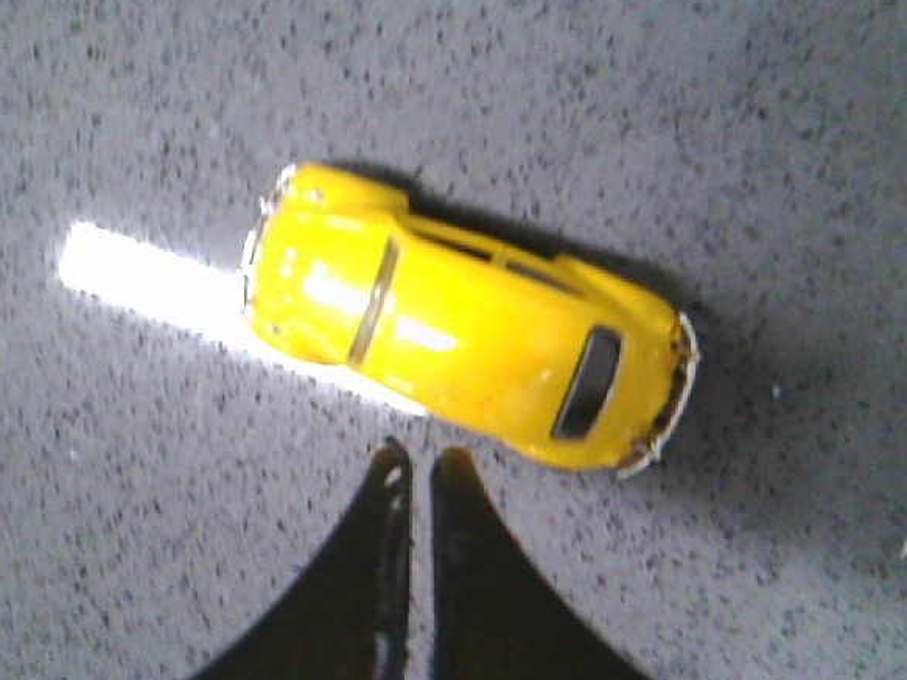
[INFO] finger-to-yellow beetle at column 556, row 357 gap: 5.4cm
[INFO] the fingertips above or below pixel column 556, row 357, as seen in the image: below
